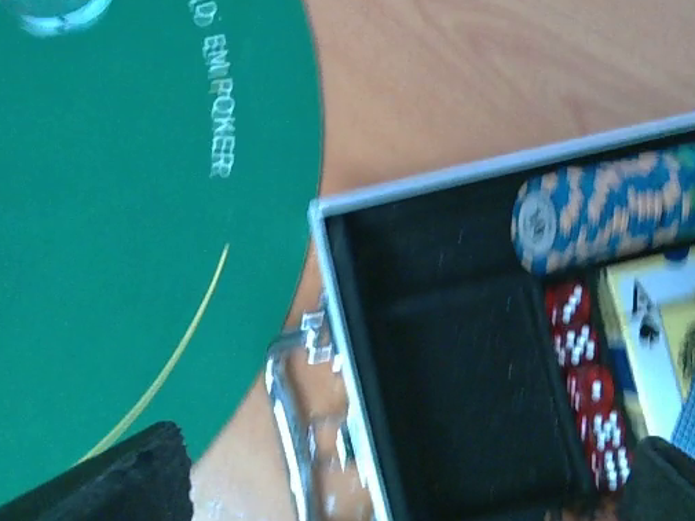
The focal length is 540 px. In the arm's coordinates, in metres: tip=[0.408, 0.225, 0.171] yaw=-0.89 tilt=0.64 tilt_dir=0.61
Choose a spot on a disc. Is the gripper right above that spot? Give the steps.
Disc: pixel (145, 136)
Spot straight below the gripper: (399, 393)
Gap right in the image ≈ -0.125 m
Gap up in the image ≈ 0.123 m
Image right, in the arm's axes = (cos(yaw), sin(yaw)) = (cos(-0.89), sin(-0.89)) = (0.629, -0.777)
Image up, in the arm's axes = (-sin(yaw), cos(yaw)) = (0.777, 0.629)
Move = gap right × image right + gap up × image up = -0.125 × (0.629, -0.777) + 0.123 × (0.777, 0.629) = (0.017, 0.174) m
New position = tip + move = (0.408, 0.225) + (0.017, 0.174) = (0.425, 0.399) m
Length of the move = √(0.017² + 0.174²) = 0.175 m
Lined up (within 0.02 m)? 0.175 ≥ 0.02, so no
